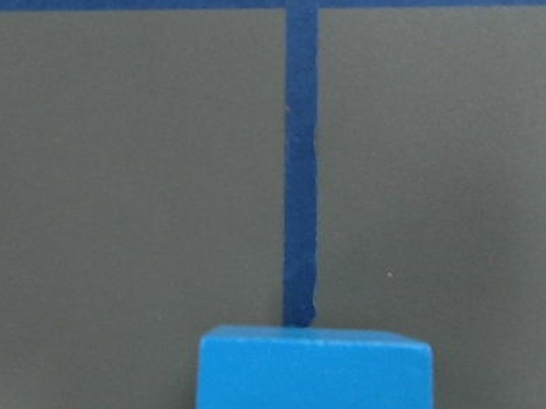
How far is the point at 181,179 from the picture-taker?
0.200 m

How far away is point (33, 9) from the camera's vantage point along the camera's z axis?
203 mm

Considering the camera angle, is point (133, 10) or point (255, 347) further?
point (133, 10)

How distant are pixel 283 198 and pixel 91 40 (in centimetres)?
7.9

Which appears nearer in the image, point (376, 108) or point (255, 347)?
point (255, 347)

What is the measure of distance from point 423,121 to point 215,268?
77 mm

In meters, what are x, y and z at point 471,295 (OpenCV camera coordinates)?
(0.058, 0.026, 0.197)

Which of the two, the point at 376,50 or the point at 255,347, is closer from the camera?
the point at 255,347

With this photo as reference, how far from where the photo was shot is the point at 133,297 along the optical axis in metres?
0.200

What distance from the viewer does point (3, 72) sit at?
0.203 metres

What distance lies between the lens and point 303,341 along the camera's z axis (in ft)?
0.438

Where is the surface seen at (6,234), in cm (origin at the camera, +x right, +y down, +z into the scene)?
(-8.3, 0.9, 20.1)

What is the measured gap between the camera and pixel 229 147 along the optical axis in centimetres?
20.0

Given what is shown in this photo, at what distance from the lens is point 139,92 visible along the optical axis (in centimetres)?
20.1

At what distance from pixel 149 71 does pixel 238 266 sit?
2.63 inches

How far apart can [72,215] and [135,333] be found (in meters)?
0.041

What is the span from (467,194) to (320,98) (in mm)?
53

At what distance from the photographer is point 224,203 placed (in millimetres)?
200

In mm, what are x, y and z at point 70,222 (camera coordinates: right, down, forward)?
(-63, 6, 201)

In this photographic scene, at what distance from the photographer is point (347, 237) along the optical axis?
0.651ft
